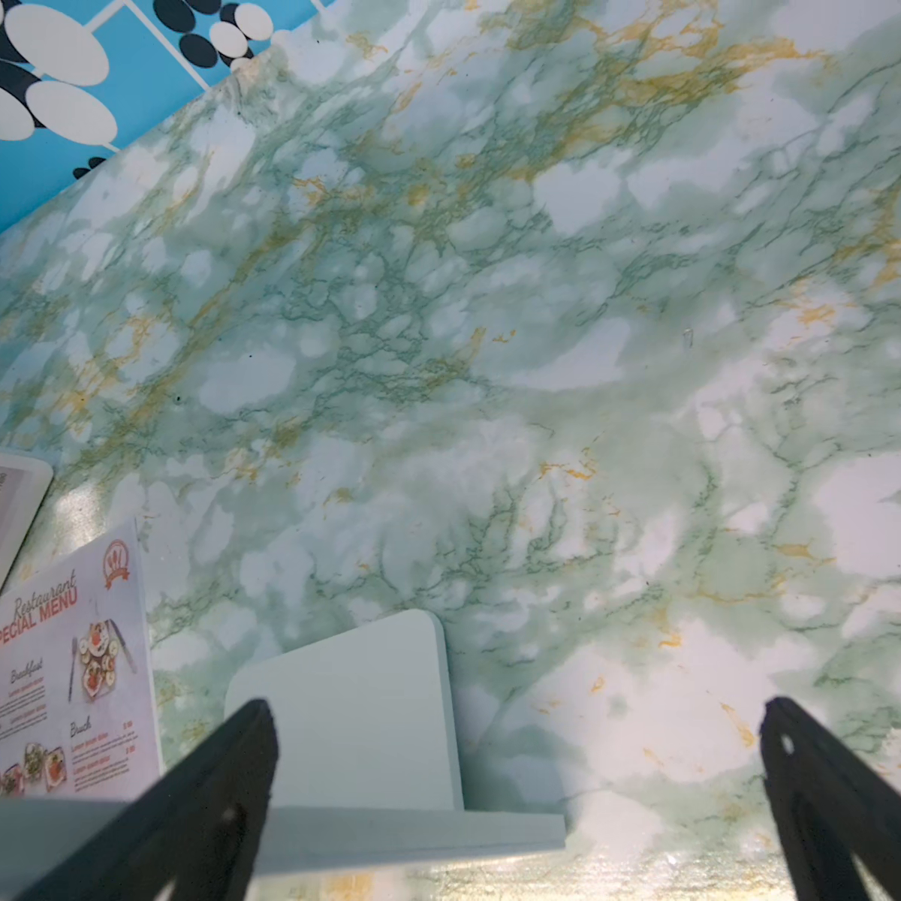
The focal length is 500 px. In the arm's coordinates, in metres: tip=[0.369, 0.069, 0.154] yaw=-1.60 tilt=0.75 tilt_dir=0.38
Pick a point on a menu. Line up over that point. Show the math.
Menu: at (64, 696)
Going straight down, the gripper lands at: (618, 632)
Gap right in the picture ≈ -0.382 m
Gap up in the picture ≈ -0.059 m
Picture right, in the arm's axes = (cos(yaw), sin(yaw)) = (cos(-1.60), sin(-1.60)) = (-0.029, -1.000)
Picture up, in the arm's axes = (-sin(yaw), cos(yaw)) = (1.000, -0.029)
Move = gap right * picture right + gap up * picture up = -0.382 * (-0.029, -1.000) + (-0.059) * (1.000, -0.029) = (-0.048, 0.384) m
New position = tip + move = (0.369, 0.069) + (-0.048, 0.384) = (0.321, 0.453) m
Length of the move = sqrt((-0.048)^2 + 0.384^2) = 0.387 m
Lined up before moving (within 0.02 m)? 0.387 >= 0.02, so no
